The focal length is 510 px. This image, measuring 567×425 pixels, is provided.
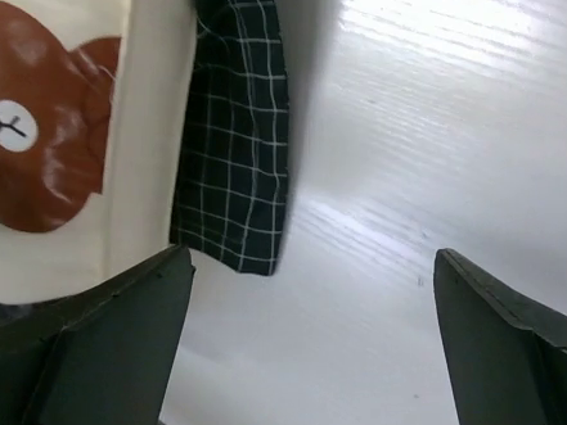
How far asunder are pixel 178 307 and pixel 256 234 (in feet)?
0.43

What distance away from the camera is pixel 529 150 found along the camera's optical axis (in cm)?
19.4

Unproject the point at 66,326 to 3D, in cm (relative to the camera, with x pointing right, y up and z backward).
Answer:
(-3.7, -1.9, -9.0)

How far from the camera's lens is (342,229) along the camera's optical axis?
0.820ft

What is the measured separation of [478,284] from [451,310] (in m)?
0.02

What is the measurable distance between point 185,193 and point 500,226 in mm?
166

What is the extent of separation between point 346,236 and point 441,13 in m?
0.11

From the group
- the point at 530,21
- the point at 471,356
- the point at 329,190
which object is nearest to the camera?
the point at 471,356

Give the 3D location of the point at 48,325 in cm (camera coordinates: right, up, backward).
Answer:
(-4.1, -2.0, -9.2)

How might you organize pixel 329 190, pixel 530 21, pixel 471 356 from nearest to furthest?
pixel 471 356
pixel 530 21
pixel 329 190

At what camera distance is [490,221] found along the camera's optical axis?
21.1cm

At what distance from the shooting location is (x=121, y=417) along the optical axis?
0.11 metres

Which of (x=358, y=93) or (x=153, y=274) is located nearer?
(x=153, y=274)

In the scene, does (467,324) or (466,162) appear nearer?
(467,324)

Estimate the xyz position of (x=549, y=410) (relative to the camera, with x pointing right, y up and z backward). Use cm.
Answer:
(3.8, -2.8, -7.0)

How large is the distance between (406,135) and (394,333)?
0.10 m

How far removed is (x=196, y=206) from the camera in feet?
0.94

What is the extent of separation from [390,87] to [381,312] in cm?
11.0

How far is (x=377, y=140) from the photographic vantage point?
227 mm

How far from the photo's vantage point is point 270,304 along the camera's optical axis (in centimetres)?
28.8

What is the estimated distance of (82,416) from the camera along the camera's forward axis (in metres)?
0.09

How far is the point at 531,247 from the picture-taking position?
20.4 centimetres

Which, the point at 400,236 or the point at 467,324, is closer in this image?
the point at 467,324
